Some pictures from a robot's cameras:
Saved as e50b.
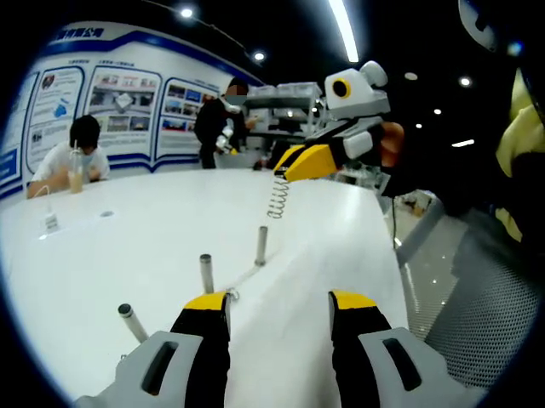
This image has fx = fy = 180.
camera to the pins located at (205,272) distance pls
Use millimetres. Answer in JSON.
{"result_mm": 154}
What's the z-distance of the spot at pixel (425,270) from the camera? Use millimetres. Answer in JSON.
{"result_mm": 226}
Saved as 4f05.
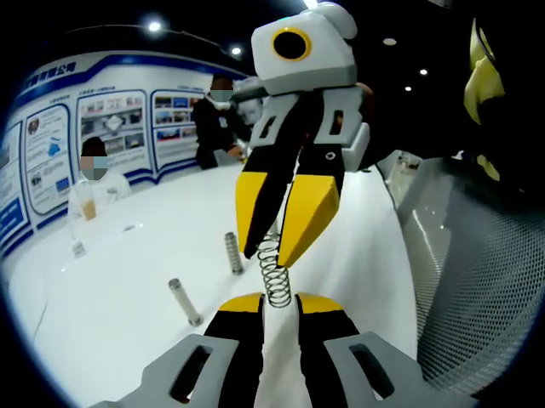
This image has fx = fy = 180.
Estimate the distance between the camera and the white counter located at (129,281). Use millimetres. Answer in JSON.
{"result_mm": 192}
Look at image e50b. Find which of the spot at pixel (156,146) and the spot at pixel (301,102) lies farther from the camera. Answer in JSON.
{"result": "spot at pixel (301,102)"}
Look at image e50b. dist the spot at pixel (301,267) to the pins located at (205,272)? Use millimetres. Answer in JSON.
{"result_mm": 151}
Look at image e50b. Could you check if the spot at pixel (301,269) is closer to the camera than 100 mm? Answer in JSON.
{"result": false}
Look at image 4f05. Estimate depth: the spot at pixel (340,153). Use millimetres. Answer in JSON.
{"result_mm": 87}
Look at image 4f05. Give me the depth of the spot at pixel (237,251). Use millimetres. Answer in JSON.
{"result_mm": 216}
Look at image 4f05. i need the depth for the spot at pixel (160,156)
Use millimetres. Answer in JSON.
{"result_mm": 1947}
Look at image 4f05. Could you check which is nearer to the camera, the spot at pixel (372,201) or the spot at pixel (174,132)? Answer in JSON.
{"result": "spot at pixel (372,201)"}
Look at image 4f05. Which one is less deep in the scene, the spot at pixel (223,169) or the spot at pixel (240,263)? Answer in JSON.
{"result": "spot at pixel (240,263)"}
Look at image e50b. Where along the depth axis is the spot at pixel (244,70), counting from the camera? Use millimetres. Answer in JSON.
{"result_mm": 2563}
